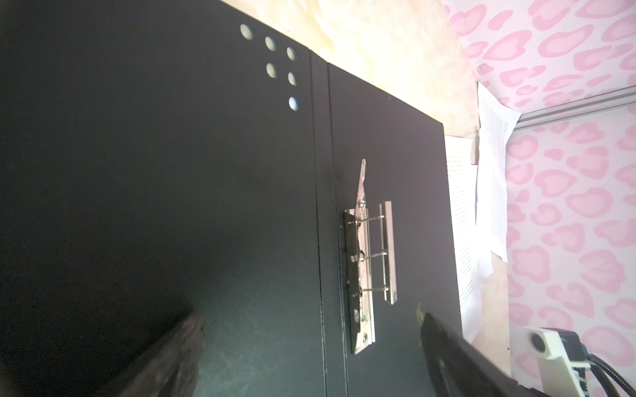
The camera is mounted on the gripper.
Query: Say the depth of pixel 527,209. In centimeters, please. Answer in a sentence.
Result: The estimated depth of pixel 527,209 from the camera is 62.3cm.
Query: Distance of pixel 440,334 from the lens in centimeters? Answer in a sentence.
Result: The distance from the camera to pixel 440,334 is 8.0cm.
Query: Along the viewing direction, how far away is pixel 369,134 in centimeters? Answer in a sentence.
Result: The estimated depth of pixel 369,134 from the camera is 19.6cm.
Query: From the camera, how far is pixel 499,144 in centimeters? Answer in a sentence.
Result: In camera coordinates, pixel 499,144 has a depth of 61.9cm.
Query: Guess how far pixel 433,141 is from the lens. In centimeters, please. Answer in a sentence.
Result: In camera coordinates, pixel 433,141 has a depth of 29.5cm.
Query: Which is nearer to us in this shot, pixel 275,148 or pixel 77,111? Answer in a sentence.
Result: When pixel 275,148 and pixel 77,111 are compared by distance to the camera, the closer is pixel 77,111.
